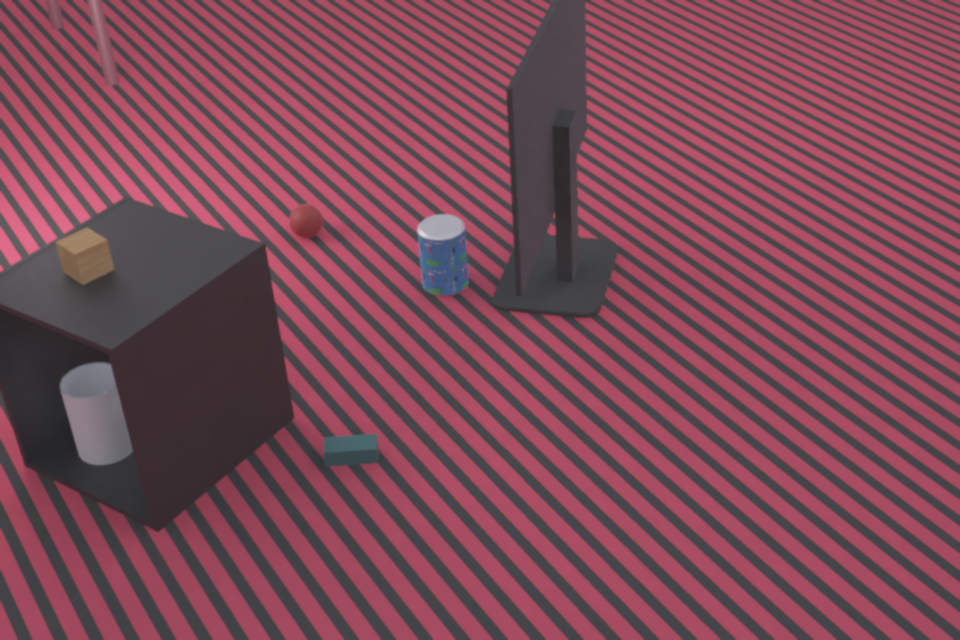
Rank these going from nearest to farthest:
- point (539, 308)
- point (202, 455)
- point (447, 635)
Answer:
point (447, 635) < point (202, 455) < point (539, 308)

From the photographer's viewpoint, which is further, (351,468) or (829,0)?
(829,0)

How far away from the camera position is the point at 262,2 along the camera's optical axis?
10.642 ft

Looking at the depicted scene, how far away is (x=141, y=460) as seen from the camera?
1702 mm

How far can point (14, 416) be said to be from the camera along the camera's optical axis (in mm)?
1838

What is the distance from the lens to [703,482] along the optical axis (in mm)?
1788

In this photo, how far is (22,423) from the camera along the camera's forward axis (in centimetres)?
185.3

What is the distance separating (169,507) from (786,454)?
2.635ft

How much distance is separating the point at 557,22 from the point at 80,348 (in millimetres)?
814

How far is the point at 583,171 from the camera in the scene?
2.49 m

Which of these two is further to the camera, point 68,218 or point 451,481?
point 68,218

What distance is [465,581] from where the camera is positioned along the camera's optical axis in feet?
5.47

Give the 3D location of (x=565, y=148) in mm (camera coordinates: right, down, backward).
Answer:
(126, -252, -2041)

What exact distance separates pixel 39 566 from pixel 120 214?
1.555 ft

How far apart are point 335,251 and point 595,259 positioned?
43.4 centimetres

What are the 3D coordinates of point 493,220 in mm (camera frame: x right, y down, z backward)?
(23, -169, -2362)

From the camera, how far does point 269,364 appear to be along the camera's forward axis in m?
1.86
